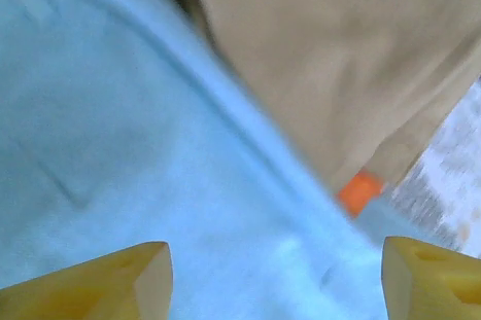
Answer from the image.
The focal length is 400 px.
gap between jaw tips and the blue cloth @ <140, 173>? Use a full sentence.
The blue cloth @ <140, 173> sits 11.2 centimeters from the gripper's fingertips.
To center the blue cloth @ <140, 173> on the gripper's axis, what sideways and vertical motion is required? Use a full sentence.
To line the gripper up with the blue cloth @ <140, 173> in its own frame, it should move 6.1 centimeters left and 3.6 centimeters down.
